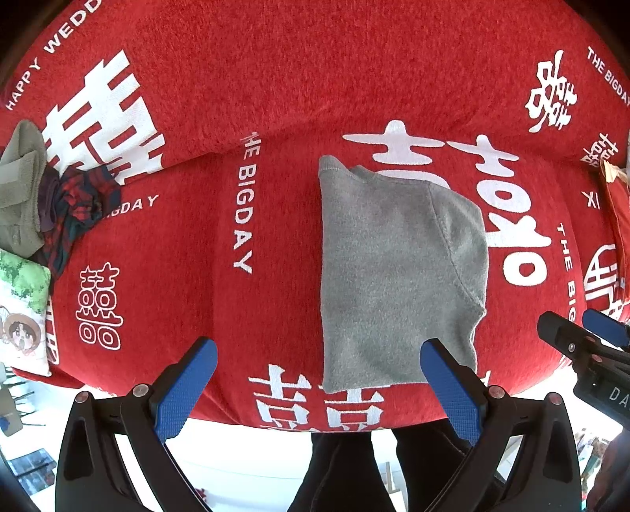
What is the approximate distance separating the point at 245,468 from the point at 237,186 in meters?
1.207

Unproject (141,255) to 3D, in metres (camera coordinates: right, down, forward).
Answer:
(-0.316, -0.021, 0.356)

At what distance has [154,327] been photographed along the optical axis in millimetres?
332

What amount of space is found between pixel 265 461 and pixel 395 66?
1355mm

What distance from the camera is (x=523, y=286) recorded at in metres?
0.292

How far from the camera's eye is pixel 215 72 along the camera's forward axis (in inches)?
9.61

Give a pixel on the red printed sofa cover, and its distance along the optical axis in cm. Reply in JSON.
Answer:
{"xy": [256, 79], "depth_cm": 25.5}

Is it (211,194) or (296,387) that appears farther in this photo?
(211,194)

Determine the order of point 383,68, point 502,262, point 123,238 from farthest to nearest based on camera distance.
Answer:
point 123,238
point 502,262
point 383,68

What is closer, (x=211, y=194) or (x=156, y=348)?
(x=156, y=348)

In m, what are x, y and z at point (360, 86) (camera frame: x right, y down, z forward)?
(0.063, -0.261, 0.276)

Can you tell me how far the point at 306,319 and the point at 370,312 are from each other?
95 mm

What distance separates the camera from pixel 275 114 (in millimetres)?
311

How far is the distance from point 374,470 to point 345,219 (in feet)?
1.341

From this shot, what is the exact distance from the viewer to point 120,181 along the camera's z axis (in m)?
0.381

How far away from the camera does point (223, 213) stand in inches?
15.12

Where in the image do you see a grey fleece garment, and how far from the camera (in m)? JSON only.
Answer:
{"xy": [398, 276], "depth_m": 0.265}

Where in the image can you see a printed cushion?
(24, 315)

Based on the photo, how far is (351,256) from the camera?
26.9cm

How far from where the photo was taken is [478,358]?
28.6 centimetres
